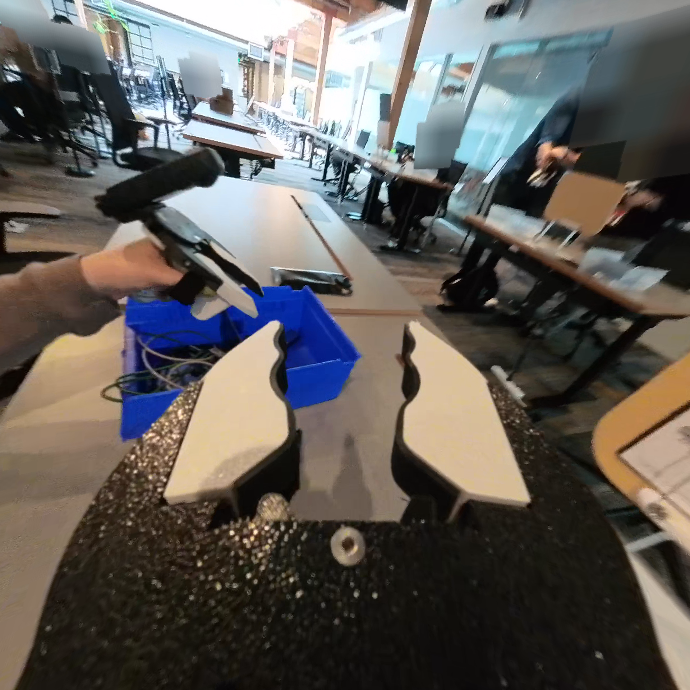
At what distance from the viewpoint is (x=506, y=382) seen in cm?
181.1

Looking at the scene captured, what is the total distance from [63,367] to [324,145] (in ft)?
18.85

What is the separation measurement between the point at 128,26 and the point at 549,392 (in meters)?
7.30

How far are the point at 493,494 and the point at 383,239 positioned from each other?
3.90 m

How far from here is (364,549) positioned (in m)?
0.05

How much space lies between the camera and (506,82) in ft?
13.77

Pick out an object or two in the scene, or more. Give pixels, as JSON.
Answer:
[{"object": "person", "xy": [552, 149]}, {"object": "cable", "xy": [115, 392]}]

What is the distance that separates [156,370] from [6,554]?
0.21 m

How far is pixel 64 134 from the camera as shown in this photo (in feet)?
10.78

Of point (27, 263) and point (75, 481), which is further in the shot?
point (27, 263)

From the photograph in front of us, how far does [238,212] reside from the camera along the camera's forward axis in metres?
1.08

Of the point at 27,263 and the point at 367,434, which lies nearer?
the point at 367,434

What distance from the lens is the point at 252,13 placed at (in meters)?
4.77

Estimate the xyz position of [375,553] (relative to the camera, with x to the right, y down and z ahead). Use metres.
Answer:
(0.005, 0.035, 0.049)

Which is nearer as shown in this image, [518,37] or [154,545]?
[154,545]

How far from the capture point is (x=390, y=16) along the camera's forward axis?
483.0 centimetres

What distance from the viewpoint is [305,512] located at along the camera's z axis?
33.7cm

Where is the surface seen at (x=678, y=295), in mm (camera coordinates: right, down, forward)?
(1728, -254, 1499)
